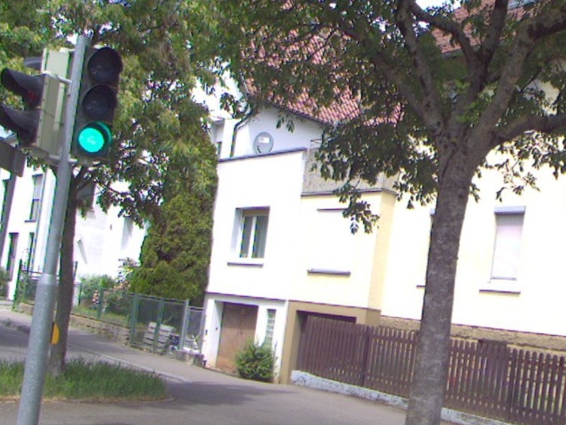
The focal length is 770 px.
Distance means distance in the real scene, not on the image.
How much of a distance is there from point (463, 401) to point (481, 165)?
7409 mm

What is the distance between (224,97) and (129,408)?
450 cm

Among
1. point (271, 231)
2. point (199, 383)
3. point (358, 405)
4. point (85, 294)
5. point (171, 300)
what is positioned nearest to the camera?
point (358, 405)

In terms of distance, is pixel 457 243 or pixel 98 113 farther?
pixel 98 113

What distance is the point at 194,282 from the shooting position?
23.7 meters

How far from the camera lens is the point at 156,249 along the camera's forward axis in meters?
23.8

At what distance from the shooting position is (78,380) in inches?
411

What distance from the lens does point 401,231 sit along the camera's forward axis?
59.6 feet

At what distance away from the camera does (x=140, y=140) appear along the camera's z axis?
9.89 metres

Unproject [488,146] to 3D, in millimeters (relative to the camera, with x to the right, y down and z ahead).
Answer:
(1446, -459, 5350)

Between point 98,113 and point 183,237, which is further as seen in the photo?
point 183,237

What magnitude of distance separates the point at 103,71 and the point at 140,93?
8.97ft

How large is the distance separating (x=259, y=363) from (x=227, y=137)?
8.25m

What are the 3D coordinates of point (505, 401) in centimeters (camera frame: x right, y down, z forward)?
(338, 275, 1117)

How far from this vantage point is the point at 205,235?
24000 mm

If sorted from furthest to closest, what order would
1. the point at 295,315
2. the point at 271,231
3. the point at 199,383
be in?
the point at 271,231 > the point at 295,315 > the point at 199,383

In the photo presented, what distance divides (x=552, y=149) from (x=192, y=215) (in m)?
18.8

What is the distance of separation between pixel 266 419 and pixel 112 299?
17.9 m

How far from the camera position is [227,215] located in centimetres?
2379

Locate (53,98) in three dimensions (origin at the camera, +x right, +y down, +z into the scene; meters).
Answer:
(-1.83, -0.87, 6.97)

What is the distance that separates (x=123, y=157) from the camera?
1218 centimetres

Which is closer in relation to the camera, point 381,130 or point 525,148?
point 525,148

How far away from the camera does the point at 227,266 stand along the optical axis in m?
23.4
